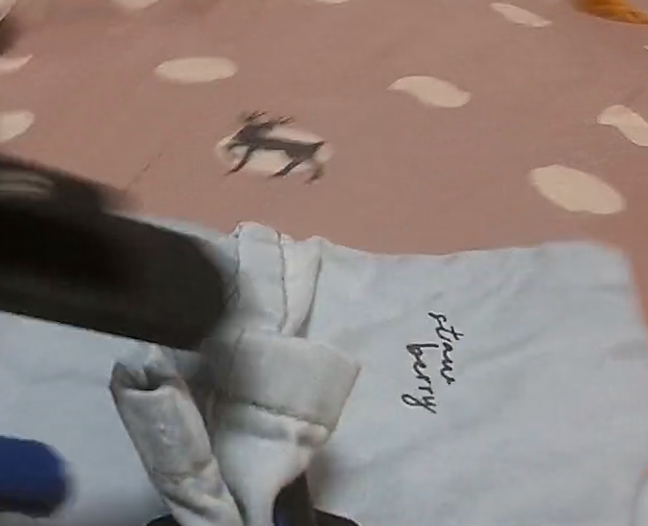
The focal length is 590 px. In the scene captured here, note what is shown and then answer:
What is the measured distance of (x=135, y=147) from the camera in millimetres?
334

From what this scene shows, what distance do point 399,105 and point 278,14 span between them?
6.79 inches

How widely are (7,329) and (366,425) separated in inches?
4.92

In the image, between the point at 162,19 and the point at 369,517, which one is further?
the point at 162,19

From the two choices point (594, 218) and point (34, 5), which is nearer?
point (594, 218)

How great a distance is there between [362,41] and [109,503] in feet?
1.467

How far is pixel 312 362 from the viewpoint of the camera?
0.358 ft

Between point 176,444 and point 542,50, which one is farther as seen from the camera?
point 542,50

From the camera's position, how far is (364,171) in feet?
1.071

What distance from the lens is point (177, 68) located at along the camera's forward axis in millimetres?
450

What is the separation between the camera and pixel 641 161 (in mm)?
388

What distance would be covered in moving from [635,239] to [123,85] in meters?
0.366

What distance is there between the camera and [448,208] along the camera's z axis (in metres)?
0.300

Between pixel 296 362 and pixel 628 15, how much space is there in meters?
0.733

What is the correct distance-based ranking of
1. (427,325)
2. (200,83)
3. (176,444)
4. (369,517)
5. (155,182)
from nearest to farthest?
(176,444), (369,517), (427,325), (155,182), (200,83)

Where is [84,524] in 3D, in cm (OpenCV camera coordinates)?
(-6.1, 6.7, 13.3)

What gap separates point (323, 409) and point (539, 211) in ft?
0.793

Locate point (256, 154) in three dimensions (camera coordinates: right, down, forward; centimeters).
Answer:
(-3.7, -6.2, 33.2)

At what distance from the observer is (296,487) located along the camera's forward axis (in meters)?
0.104

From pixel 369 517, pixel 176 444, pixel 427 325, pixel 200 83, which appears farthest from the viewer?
pixel 200 83

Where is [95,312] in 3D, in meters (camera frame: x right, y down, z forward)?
(-0.034, 0.007, 0.084)

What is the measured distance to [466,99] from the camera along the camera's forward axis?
1.446 ft

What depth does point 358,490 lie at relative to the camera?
0.147m
